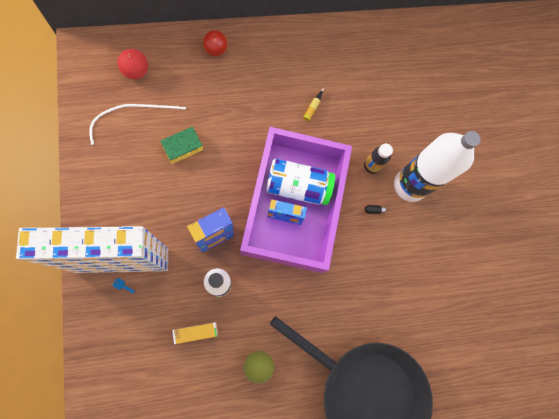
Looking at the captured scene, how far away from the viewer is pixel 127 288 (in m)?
1.02

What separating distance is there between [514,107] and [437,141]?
18.09 inches

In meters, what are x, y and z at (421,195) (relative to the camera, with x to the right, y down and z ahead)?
(0.337, -0.032, 1.064)

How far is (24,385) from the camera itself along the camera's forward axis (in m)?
1.65

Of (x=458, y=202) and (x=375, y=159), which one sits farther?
(x=458, y=202)

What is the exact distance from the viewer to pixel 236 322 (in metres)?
1.02

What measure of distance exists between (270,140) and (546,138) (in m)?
0.75

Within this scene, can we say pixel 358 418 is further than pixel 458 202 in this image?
No

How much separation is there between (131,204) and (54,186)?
37.44 inches

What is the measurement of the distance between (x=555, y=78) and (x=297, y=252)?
872 mm

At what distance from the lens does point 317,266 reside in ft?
3.25

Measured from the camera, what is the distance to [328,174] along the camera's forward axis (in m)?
1.04

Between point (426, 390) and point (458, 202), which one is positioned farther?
point (458, 202)

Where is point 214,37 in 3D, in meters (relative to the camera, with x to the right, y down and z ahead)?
(-0.161, -0.428, 1.115)

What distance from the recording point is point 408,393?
39.92 inches

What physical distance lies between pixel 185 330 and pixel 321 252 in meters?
0.35

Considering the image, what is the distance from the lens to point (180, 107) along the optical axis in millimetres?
1121

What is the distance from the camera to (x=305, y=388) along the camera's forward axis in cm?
100.2

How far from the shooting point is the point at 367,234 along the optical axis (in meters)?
1.09

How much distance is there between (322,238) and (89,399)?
0.62 m

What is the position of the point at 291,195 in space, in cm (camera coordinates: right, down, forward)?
(2.8, -3.3, 103.8)
